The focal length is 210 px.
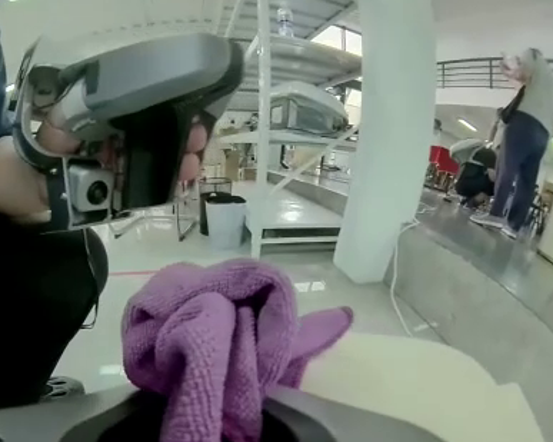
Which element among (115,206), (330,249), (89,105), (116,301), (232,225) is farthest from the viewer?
(330,249)

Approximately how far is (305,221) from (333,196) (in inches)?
15.56

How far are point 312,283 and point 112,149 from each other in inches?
39.09

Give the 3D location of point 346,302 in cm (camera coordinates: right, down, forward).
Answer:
(32.1, 34.1, 93.0)

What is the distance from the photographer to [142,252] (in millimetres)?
1066

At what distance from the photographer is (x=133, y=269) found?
2.920 ft

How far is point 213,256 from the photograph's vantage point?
111.3cm

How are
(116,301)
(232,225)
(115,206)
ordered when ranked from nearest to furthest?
(115,206), (116,301), (232,225)

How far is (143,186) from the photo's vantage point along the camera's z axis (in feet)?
0.489

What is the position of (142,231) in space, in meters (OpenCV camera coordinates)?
(-0.955, 0.038, 1.368)

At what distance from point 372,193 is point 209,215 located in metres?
0.820

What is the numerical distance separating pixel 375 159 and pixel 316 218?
0.456 meters

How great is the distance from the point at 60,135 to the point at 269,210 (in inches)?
48.65

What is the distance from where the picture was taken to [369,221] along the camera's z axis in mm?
1028

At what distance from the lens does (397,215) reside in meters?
1.031

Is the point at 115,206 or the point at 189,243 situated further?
the point at 189,243

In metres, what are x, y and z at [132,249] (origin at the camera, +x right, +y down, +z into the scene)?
(-0.842, 0.140, 1.083)

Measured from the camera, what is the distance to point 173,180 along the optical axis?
14.7cm

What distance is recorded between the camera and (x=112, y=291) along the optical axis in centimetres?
71.5

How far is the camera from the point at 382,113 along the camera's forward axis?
0.905m

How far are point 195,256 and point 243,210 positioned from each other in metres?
0.369

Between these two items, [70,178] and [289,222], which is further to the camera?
[289,222]

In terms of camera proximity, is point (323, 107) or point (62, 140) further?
point (323, 107)
